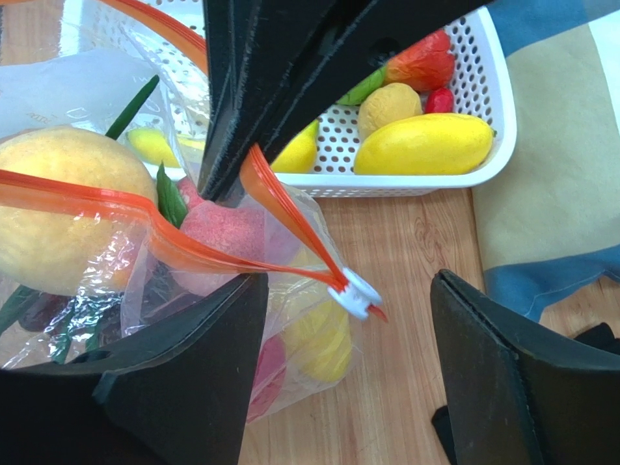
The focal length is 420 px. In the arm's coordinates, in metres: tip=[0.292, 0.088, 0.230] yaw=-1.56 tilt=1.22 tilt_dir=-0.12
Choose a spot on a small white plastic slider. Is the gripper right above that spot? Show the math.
Small white plastic slider: at (358, 293)
Where the gripper would land: (263, 332)
Gap right in the image ≈ -0.003 m
Gap up in the image ≈ -0.008 m, ignoring height (the point only appears above the landing spot because of the viewpoint)
Image right, in the arm's axes = (cos(yaw), sin(yaw)) = (cos(-1.56), sin(-1.56)) = (0.011, -1.000)
Image up, in the arm's axes = (-sin(yaw), cos(yaw)) = (1.000, 0.011)
Move = gap right × image right + gap up × image up = -0.003 × (0.011, -1.000) + (-0.008) × (1.000, 0.011) = (-0.008, 0.003) m
Target = tip + move = (0.292, 0.088) + (-0.008, 0.003) = (0.284, 0.091) m
Length of the move = √((-0.008)² + 0.003²) = 0.009 m
Lined up (within 0.02 m)? 0.009 < 0.02, so yes
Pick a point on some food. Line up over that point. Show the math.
Food: at (43, 219)
Where the gripper would land: (263, 332)
Gap right in the image ≈ -0.109 m
Gap up in the image ≈ 0.024 m
Image right, in the arm's axes = (cos(yaw), sin(yaw)) = (cos(-1.56), sin(-1.56)) = (0.011, -1.000)
Image up, in the arm's axes = (-sin(yaw), cos(yaw)) = (1.000, 0.011)
Move = gap right × image right + gap up × image up = -0.109 × (0.011, -1.000) + 0.024 × (1.000, 0.011) = (0.023, 0.109) m
Target = tip + move = (0.292, 0.088) + (0.023, 0.109) = (0.315, 0.197) m
Length of the move = √(0.023² + 0.109²) = 0.111 m
Already lined up (within 0.02 m)? 0.111 ≥ 0.02, so no
